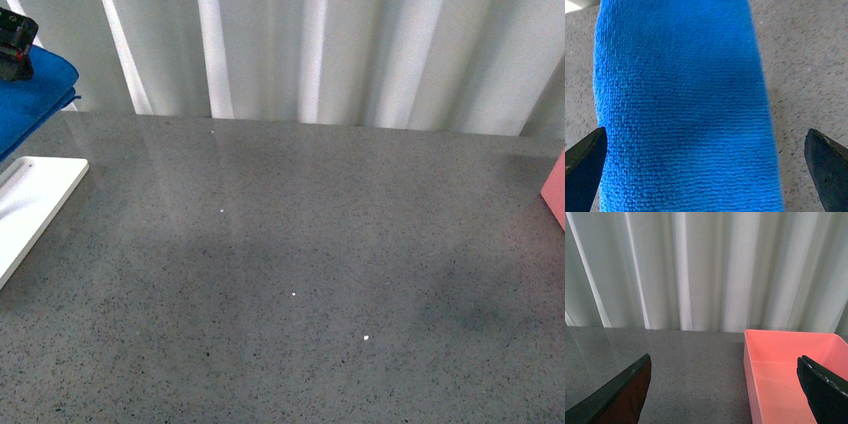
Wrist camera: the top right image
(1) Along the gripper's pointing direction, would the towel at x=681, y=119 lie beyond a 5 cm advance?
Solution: No.
